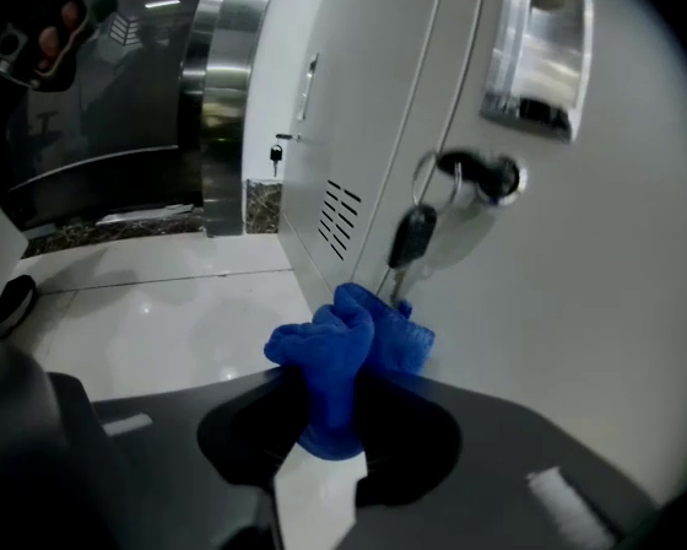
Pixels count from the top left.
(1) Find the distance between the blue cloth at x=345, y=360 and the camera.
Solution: 0.089 m.
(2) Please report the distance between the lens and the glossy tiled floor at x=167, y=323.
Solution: 0.168 m.
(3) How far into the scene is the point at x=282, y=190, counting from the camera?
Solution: 0.349 m.
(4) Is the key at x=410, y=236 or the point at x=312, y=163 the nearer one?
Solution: The key at x=410, y=236.
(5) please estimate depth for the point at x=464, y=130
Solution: 0.068 m.
